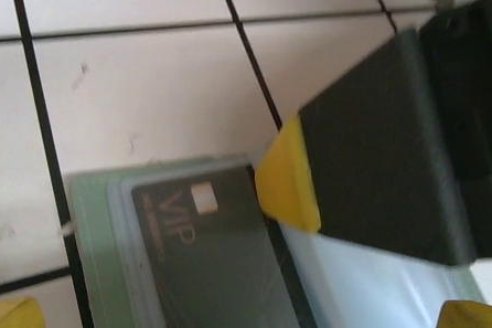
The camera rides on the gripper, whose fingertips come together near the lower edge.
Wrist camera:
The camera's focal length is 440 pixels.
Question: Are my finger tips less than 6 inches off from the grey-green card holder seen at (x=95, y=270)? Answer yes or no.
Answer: Yes.

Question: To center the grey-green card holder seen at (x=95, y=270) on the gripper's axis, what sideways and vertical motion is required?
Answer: Left by 2.0 inches, then down by 1.2 inches.

